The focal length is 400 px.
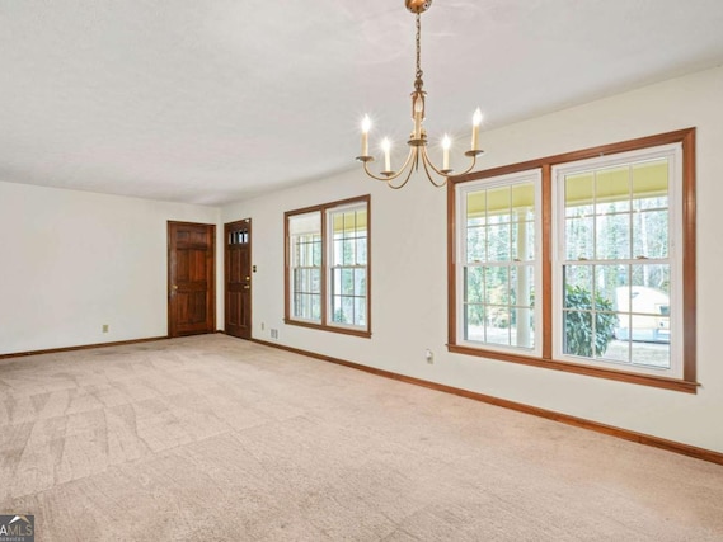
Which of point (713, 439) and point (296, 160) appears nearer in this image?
point (713, 439)

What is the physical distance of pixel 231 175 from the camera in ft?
17.6

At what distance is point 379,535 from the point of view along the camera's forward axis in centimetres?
187

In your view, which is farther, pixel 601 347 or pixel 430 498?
pixel 601 347

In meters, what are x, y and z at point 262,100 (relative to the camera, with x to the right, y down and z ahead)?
(-0.76, -1.30, 3.04)

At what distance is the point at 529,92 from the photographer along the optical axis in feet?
9.57

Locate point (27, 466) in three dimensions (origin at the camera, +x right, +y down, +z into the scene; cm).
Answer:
(-210, 123, 249)

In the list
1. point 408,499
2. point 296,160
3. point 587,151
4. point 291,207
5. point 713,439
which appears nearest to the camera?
point 408,499

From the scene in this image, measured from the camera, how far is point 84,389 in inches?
163

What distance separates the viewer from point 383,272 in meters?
4.72

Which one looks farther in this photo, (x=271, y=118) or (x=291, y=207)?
(x=291, y=207)

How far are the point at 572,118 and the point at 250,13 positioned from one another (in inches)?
102

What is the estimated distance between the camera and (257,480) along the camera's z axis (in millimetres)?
2343

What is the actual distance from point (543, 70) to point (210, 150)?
3268 millimetres

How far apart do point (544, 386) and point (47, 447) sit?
379 cm

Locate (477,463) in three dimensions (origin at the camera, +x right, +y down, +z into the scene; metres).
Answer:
(0.74, 1.23, 2.55)

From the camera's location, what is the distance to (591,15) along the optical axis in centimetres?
204

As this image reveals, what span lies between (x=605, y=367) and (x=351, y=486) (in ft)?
6.99

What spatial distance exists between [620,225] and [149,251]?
6887 mm

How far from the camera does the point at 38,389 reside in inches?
163

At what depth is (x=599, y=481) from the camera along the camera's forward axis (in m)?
2.34

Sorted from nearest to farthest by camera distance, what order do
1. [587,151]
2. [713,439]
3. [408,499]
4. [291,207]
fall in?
[408,499] → [713,439] → [587,151] → [291,207]

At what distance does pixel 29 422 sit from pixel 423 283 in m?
3.69
